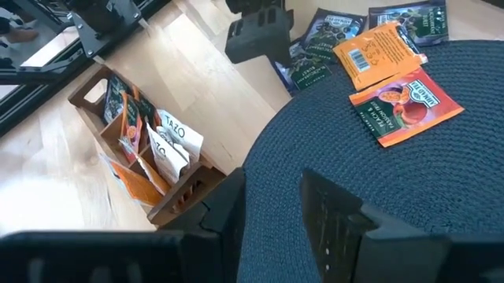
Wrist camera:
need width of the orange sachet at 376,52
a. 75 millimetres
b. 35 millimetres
a
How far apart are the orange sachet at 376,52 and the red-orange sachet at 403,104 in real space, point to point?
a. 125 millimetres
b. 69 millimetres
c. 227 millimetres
b
